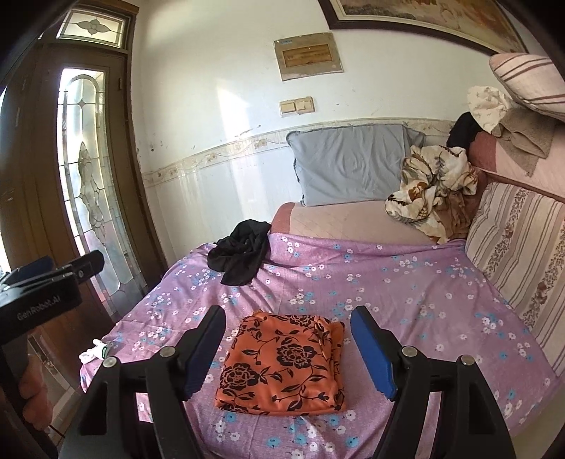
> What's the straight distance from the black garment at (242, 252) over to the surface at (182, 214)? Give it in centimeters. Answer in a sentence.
From the black garment at (242, 252) to the surface at (182, 214) it is 64 cm.
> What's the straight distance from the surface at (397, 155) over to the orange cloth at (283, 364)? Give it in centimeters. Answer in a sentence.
From the surface at (397, 155) to the orange cloth at (283, 364) it is 94 cm.
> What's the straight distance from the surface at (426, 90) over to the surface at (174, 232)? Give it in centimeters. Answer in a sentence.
From the surface at (426, 90) to the surface at (174, 232) it is 178 cm.
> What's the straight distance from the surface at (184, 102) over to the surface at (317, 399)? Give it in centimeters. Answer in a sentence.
From the surface at (184, 102) to the surface at (317, 399) it is 148 cm.
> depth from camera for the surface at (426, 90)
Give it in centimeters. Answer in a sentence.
The surface at (426, 90) sits 74 cm from the camera.
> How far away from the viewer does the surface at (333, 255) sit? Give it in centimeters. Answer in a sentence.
In camera coordinates, the surface at (333, 255) has a depth of 84 cm.
